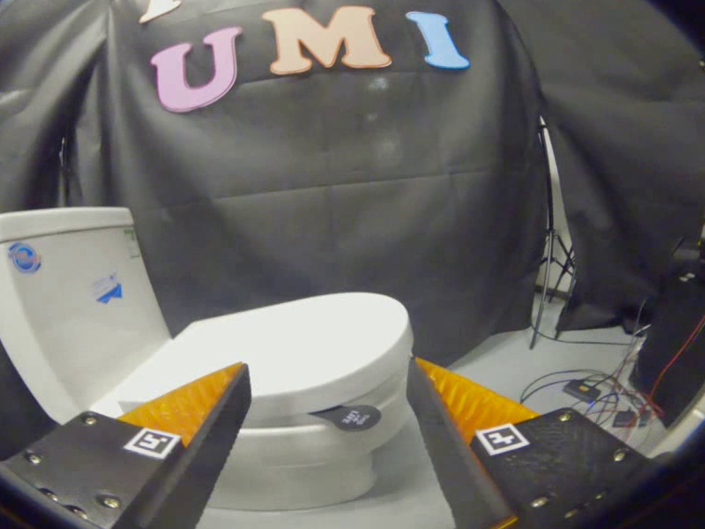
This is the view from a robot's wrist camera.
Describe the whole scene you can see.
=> A white toilet with blue stickers on its tank stands in front of black sheeting decorated with colourful letters. My gripper's two fingers, orange and black with square black and white markers, reach in from the bottom. On the right, cables and small dark items lie on a light floor near a thin stand.
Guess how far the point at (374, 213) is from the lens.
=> Roughly 82.1 cm
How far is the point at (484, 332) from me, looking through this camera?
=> Roughly 100.4 cm
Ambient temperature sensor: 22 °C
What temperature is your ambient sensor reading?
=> My ambient temperature sensor reads 22 °C.
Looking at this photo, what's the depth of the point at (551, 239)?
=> Roughly 101.5 cm
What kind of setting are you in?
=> I'm in an indoor space with a light grey floor and black sheeting hung as a backdrop.
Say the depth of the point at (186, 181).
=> Roughly 74.9 cm
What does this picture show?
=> It shows a white toilet with its lid down in front of a black cloth backdrop, seen between the two orange and black fingers of my gripper.
